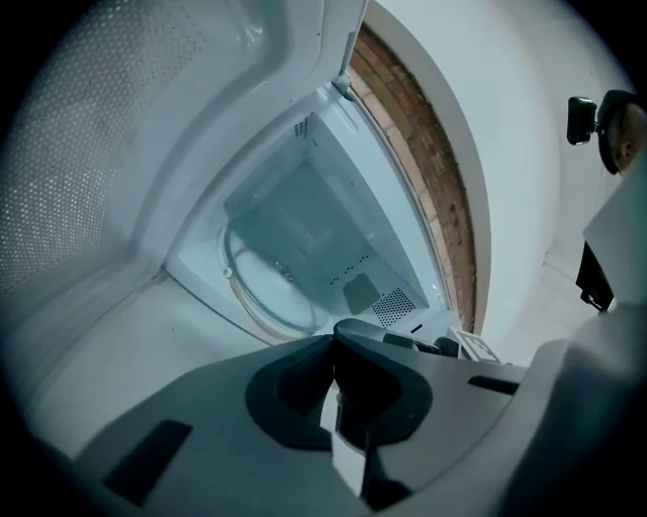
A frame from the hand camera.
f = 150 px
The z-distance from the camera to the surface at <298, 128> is 3.9 in.
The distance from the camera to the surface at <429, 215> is 19.4 in.
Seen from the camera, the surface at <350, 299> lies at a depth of 13.5 in.
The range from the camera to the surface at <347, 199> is 12.5 in.
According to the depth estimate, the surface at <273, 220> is 14.2 in from the camera.
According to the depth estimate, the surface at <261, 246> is 11.1 in from the camera.
